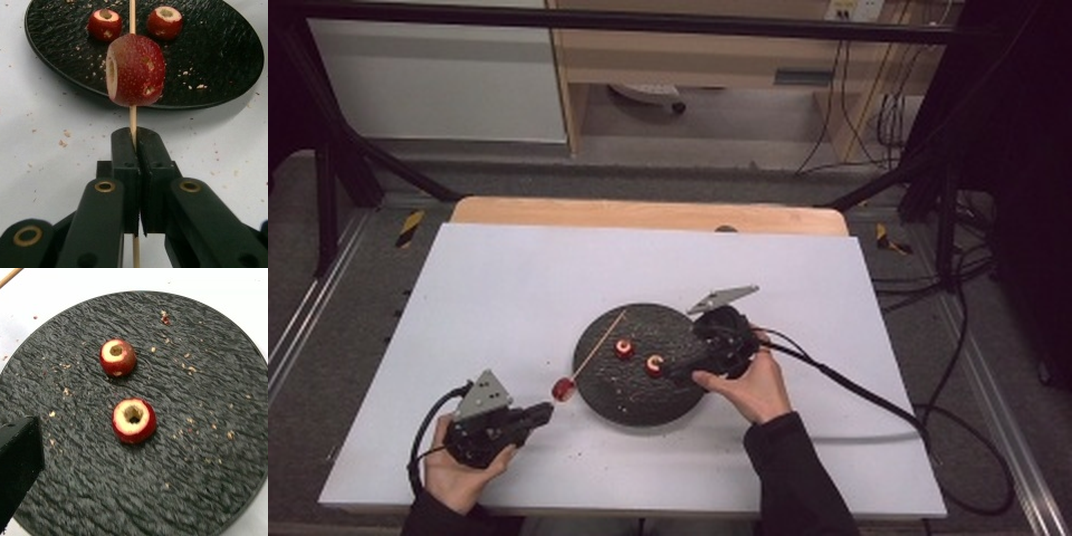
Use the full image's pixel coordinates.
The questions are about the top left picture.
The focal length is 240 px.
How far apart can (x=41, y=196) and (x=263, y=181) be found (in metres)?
0.14

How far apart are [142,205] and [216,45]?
0.655ft

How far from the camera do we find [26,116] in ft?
0.53

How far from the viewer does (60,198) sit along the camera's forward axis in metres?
0.14

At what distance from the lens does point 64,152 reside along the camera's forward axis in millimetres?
152

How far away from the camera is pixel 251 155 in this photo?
0.589ft

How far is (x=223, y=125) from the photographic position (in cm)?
19.2

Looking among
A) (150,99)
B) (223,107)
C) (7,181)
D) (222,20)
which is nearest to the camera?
(150,99)

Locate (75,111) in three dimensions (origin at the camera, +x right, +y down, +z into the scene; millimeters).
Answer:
(-43, -17, 173)

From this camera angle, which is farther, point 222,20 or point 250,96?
point 222,20

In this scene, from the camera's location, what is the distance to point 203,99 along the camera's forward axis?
0.17m

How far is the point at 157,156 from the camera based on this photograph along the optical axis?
78mm

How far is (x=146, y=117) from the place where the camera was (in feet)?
0.60

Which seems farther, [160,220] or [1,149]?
[1,149]

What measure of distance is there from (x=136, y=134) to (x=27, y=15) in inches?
6.61

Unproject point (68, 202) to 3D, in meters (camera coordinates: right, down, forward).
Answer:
(-0.037, 0.039, 0.134)

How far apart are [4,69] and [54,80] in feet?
0.14

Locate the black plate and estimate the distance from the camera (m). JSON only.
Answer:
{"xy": [217, 67], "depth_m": 0.211}
